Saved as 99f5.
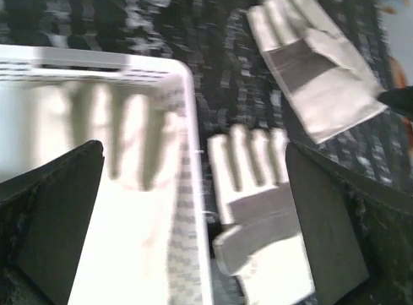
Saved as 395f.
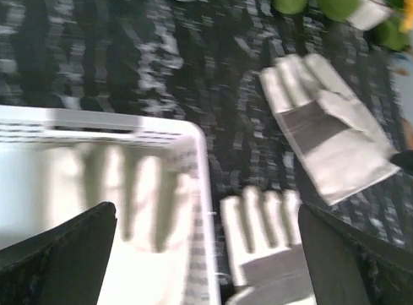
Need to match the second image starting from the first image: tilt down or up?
up
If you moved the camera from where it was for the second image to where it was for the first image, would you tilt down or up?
down
